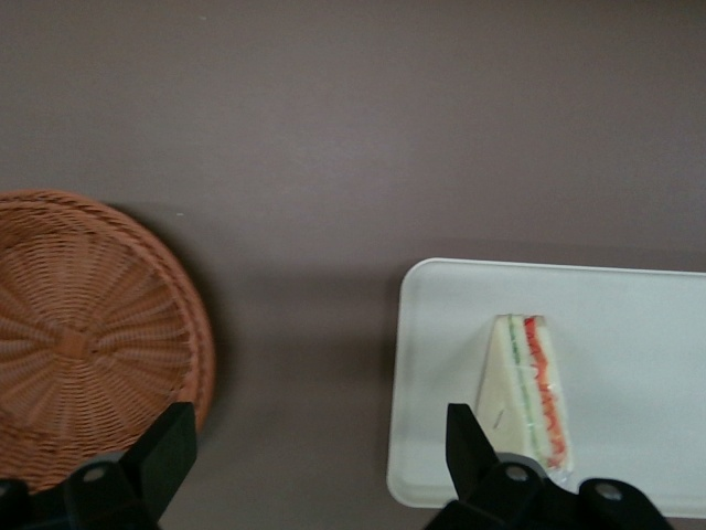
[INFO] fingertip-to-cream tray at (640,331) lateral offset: Right by 12.0 in.
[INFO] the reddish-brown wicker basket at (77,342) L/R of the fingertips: Left.
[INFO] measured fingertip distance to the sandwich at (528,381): 11.1 in.
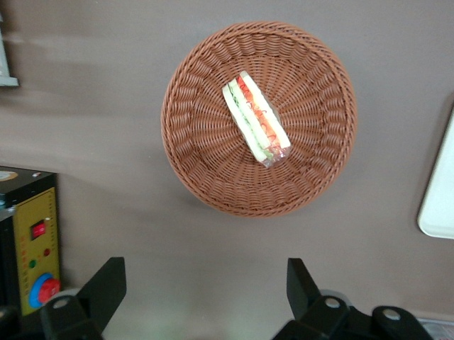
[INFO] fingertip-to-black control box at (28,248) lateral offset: Left by 12.3 in.
